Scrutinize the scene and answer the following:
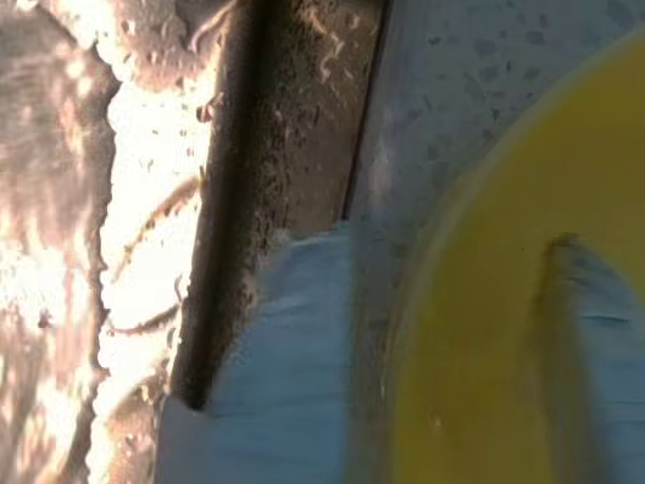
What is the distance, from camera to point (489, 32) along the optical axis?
14.4 centimetres

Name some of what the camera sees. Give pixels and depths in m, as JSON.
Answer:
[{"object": "speckled counter", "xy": [513, 5], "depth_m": 0.144}]

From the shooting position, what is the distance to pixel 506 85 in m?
0.14

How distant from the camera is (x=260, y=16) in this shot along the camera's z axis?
34.5 centimetres

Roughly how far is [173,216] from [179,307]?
0.132ft

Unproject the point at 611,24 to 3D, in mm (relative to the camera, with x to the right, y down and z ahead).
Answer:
(54, -40, 146)

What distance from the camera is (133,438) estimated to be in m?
0.36

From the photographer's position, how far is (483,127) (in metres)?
0.14

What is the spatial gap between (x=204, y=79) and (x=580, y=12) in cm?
22.8

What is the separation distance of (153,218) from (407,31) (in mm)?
229

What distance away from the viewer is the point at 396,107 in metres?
0.14

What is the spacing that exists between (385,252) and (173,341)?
227 millimetres

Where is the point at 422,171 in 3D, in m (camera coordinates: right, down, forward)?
(0.018, -0.013, 0.144)

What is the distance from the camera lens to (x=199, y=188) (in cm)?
35.2

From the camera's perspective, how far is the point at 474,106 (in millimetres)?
144
